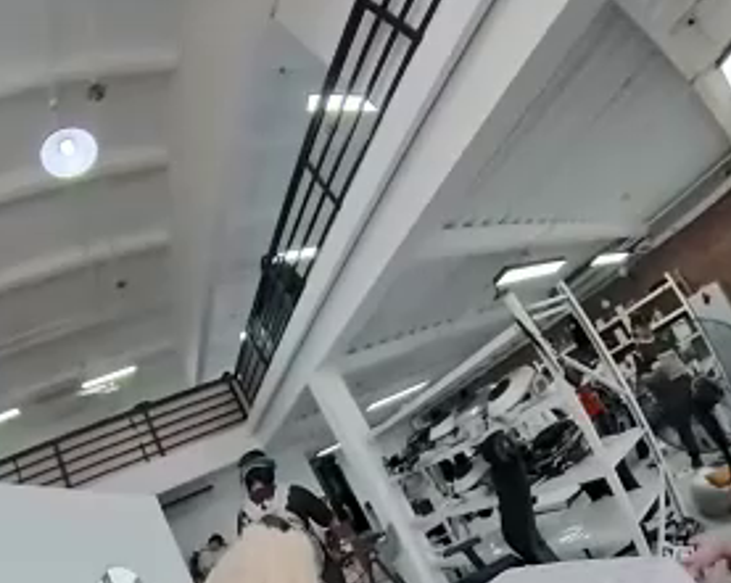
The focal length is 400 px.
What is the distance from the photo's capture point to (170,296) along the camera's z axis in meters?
7.184

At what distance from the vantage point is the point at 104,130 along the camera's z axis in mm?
4559

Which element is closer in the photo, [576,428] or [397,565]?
[576,428]

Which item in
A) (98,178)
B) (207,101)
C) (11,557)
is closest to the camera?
(11,557)

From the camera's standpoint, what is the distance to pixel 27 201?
4356 mm

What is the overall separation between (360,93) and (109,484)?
5.134 m

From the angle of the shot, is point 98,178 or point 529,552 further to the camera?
point 98,178

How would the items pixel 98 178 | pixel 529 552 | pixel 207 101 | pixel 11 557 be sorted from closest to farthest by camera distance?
pixel 529 552
pixel 11 557
pixel 207 101
pixel 98 178

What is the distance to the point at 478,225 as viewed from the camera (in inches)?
141.41

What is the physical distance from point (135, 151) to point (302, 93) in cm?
237.2

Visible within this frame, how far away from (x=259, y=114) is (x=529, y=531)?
5.807 metres

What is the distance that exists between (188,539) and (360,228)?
15.707ft

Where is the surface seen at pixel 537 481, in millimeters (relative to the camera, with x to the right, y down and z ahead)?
(1079, 1059, 2191)

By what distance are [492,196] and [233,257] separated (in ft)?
16.738

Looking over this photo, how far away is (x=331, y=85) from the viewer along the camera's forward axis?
2959mm

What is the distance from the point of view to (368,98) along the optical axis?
2893 millimetres

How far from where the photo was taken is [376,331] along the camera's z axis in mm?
4511

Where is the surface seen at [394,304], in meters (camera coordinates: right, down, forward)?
(0.291, 0.125, 4.146)

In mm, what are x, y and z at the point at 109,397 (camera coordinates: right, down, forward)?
(-5590, 2005, 7469)

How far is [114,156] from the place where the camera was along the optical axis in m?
4.866

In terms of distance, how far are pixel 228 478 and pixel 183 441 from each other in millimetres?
922

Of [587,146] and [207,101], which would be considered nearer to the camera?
[587,146]

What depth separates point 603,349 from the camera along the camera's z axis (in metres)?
2.322
